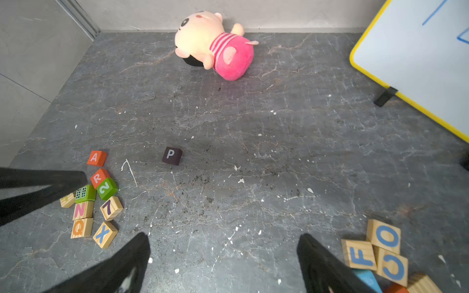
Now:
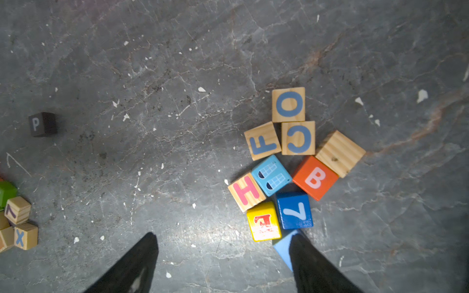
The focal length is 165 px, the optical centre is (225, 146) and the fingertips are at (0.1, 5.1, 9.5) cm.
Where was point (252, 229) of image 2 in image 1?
out of view
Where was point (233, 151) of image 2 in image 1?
[328, 249]
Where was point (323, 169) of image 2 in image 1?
out of view
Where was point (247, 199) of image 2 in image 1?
out of view
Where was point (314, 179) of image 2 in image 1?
out of view
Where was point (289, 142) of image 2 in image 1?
[384, 266]
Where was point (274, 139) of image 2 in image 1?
[371, 258]
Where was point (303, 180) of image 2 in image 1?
out of view
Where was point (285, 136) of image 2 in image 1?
[381, 259]
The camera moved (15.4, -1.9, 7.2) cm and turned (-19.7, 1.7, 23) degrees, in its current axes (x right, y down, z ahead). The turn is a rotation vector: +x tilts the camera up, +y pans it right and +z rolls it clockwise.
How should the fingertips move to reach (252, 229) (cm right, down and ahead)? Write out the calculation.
In image 1: out of view, so can't triangulate
Estimated depth ≈ 16.7 cm
Right of the camera ≈ 2.7 cm
Down from the camera ≈ 7.9 cm
From the fingertips = (right, down, depth) − fingertips = (2.7, 7.9, 16.7) − (0.1, 5.1, 9.5) = (2.6, 2.8, 7.2) cm
Would the fingertips close on that exact spot? no
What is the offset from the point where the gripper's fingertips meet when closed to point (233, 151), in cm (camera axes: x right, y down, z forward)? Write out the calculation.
In image 1: (328, 249)
Lens distortion: small
With the camera's turn undone = (328, 249) rotated by (19.7, -1.7, -23) degrees = (330, 142)
Disparity in x = 330 − 233 = 97 px
Pixels from centre = 330 − 225 = 105 px
Depth = (focal length × move right − pixels from centre × move ahead) ÷ disparity = (165 × 15.4 − 105 × 7.2) ÷ 97 = (2541 − 756) ÷ 97 = 1785 ÷ 97 = 18.4 cm
Right of the camera = (x − centre x) × depth ÷ focal length = (233 − 225) × 18.4 ÷ 165 = 0.9 cm
Down from the camera = (y − centre y) × depth ÷ focal length = (151 − 146) × 18.4 ÷ 165 = 0.6 cm
From the fingertips = (right, down, depth) − fingertips = (0.9, 0.6, 18.4) − (0.1, 5.1, 9.5) = (0.8, -4.5, 8.9) cm
Would the fingertips close on that exact spot? no
